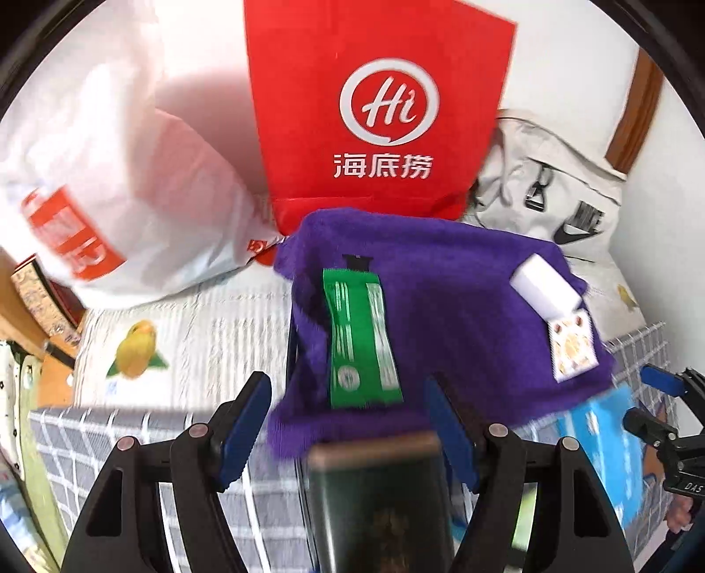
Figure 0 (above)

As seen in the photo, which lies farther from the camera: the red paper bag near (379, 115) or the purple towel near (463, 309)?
purple towel

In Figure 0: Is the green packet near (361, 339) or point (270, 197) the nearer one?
green packet near (361, 339)

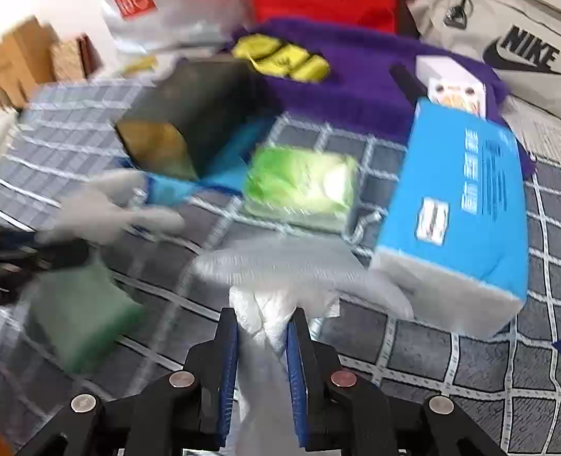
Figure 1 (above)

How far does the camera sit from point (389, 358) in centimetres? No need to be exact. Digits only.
16

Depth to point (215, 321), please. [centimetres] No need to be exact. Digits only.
19

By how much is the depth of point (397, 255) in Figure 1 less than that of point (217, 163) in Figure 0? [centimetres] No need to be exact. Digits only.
5

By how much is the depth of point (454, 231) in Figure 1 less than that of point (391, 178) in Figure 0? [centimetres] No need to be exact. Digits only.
10

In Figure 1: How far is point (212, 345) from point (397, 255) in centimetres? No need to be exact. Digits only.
10

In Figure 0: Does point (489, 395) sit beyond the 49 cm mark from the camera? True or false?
false

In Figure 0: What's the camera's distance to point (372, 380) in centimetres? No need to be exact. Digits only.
21

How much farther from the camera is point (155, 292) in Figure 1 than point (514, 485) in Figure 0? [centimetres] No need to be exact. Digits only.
15

